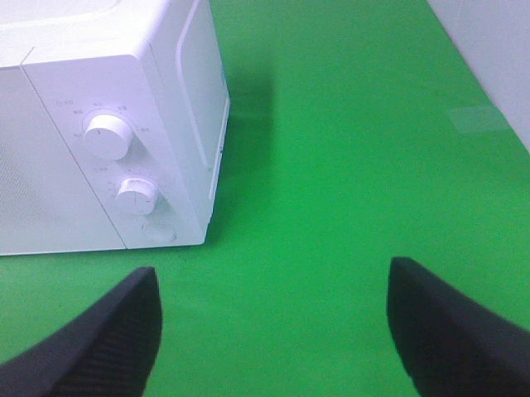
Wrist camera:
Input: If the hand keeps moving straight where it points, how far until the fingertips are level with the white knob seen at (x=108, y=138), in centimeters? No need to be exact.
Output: 23
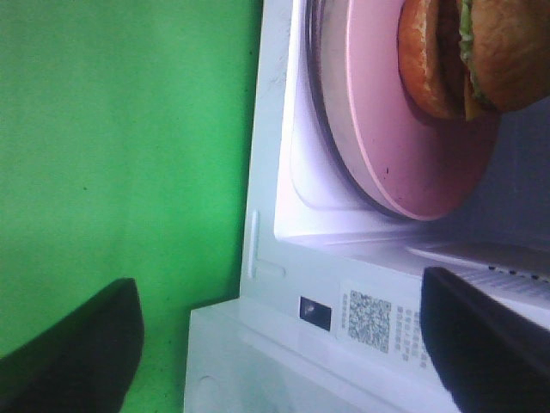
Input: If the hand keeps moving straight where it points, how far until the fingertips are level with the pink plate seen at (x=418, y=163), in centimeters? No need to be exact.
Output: 20
